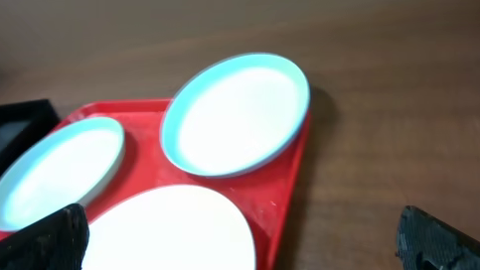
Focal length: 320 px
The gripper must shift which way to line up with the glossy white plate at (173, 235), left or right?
From what I can see, left.
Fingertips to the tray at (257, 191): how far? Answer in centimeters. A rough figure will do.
My estimate: 22 cm.
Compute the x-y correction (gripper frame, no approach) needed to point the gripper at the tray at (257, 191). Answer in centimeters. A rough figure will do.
Move the gripper 1 cm right and 13 cm down.
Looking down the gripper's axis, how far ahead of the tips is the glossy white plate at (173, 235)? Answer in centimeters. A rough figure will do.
15 cm forward.
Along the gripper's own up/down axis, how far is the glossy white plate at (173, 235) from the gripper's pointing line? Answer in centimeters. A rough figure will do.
Jog 16 cm down.
